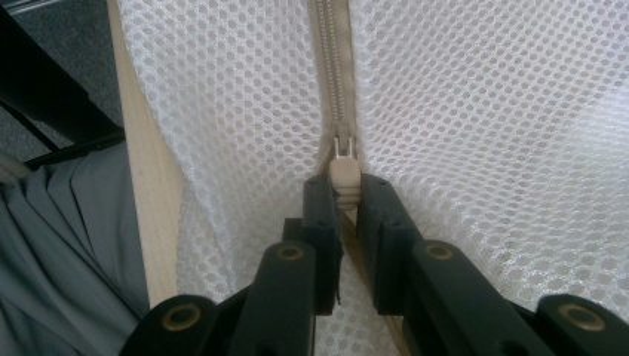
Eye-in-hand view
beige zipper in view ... YES
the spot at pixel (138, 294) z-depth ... 19.8 cm
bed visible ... NO
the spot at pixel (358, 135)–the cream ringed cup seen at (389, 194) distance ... no cream ringed cup visible
